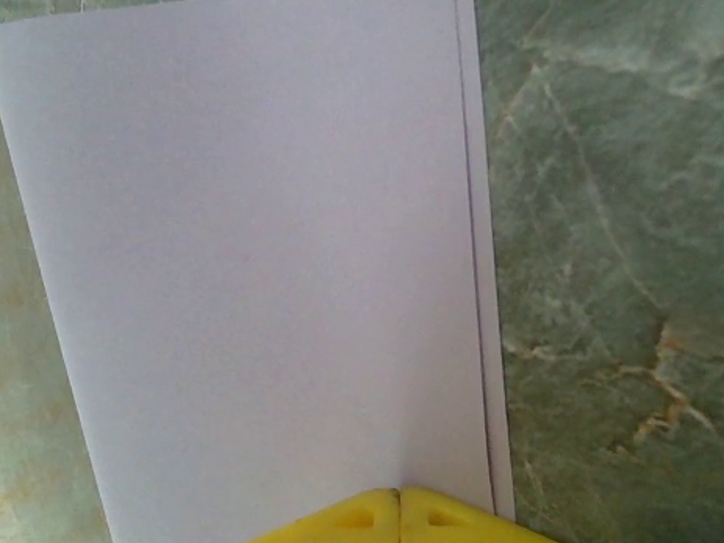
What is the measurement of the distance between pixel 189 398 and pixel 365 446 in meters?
0.044

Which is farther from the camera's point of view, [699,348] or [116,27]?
[116,27]

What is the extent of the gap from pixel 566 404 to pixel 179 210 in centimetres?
7.0

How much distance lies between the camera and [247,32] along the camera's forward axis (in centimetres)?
8.4

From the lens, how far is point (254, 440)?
0.111 meters

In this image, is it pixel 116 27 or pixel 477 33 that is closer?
pixel 477 33

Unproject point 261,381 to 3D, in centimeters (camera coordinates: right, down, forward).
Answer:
(-1.7, 1.9, 10.4)

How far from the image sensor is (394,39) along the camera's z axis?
0.067 metres

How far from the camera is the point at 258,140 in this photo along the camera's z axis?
0.087m

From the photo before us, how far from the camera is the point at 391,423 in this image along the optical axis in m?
0.085

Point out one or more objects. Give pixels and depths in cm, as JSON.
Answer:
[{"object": "folded lavender sheet", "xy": [243, 232], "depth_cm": 9.5}]

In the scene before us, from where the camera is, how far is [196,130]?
95 millimetres

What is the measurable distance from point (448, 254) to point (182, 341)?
0.064 m

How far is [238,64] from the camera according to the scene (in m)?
0.086

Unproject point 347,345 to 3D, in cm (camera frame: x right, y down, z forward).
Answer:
(-0.2, 1.0, 8.7)

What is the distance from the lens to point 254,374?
10.5 cm

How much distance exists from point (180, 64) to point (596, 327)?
0.233ft

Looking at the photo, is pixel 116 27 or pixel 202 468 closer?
pixel 116 27
